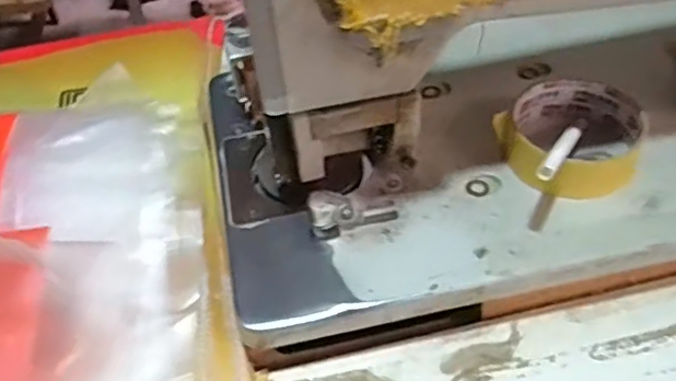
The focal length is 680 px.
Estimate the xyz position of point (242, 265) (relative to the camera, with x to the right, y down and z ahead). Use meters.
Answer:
(-0.055, 0.043, 0.389)

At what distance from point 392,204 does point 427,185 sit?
2.8cm

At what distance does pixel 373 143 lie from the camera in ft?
1.360

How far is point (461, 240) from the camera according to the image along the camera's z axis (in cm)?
39.2

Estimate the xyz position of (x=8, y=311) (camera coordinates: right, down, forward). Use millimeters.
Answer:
(-162, 60, 335)

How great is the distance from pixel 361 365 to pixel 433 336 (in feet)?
0.157

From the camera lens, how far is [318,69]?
0.331 m

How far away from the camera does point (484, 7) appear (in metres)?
0.321

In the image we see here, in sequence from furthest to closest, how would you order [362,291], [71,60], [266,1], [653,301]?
[71,60], [653,301], [362,291], [266,1]

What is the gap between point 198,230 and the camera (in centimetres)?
42.5

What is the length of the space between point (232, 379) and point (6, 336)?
11.5 centimetres

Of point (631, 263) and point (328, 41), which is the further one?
point (631, 263)

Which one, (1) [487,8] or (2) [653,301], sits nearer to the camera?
(1) [487,8]

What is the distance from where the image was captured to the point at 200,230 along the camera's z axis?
16.75 inches

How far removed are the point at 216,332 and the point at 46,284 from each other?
9.5 cm

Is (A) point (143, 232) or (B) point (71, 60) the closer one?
(A) point (143, 232)

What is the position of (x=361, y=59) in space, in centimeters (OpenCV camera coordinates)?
(1.1, -6.3, 33.0)

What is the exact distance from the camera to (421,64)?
1.119ft

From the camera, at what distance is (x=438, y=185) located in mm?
425

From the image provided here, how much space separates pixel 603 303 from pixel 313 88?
0.739 feet

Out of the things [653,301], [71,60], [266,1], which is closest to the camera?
[266,1]

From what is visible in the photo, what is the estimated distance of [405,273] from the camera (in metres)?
0.379

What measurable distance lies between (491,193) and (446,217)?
3.5 centimetres
